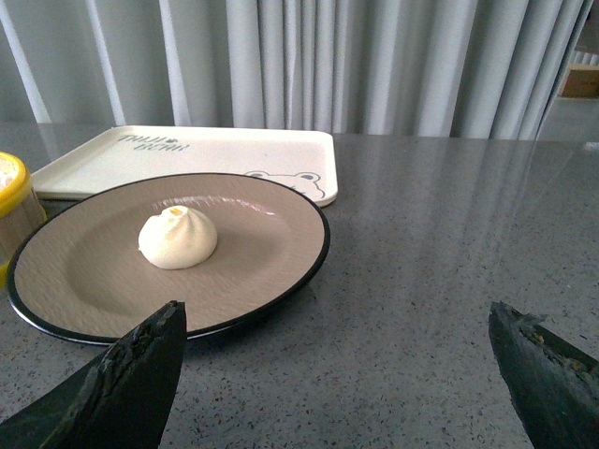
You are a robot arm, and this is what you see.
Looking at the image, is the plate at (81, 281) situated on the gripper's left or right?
Left, I think.
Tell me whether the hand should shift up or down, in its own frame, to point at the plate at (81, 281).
It's down in the gripper's frame.
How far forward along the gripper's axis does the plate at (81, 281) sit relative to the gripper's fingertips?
131 millimeters from the fingertips.
